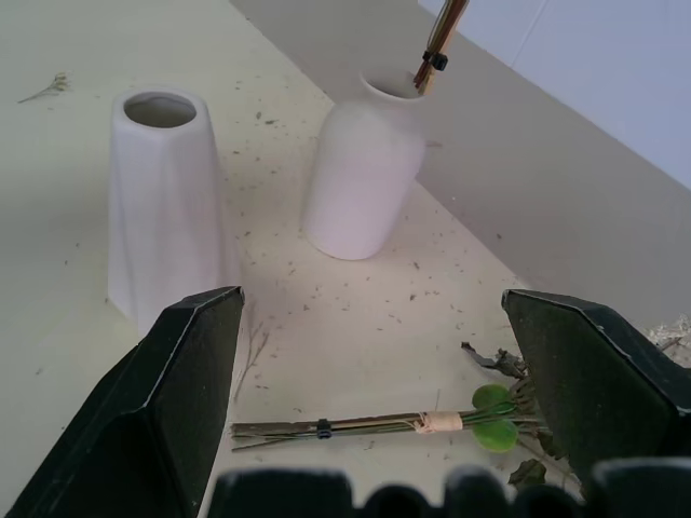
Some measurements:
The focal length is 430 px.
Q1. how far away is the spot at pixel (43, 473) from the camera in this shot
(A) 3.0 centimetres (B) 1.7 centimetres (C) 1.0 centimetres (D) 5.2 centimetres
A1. (D) 5.2 centimetres

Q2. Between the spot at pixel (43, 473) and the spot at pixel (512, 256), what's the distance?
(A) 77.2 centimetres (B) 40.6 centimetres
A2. (B) 40.6 centimetres

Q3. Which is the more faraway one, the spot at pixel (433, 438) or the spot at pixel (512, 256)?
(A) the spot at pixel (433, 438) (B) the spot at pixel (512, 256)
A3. (B) the spot at pixel (512, 256)

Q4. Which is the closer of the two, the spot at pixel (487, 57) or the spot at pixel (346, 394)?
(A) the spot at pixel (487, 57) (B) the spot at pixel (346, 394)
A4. (B) the spot at pixel (346, 394)

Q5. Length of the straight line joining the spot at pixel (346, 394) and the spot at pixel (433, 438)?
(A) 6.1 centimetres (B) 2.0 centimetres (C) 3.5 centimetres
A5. (A) 6.1 centimetres

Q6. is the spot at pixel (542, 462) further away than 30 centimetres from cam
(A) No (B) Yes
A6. (A) No

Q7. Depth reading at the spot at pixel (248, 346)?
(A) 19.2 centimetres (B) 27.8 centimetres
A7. (B) 27.8 centimetres

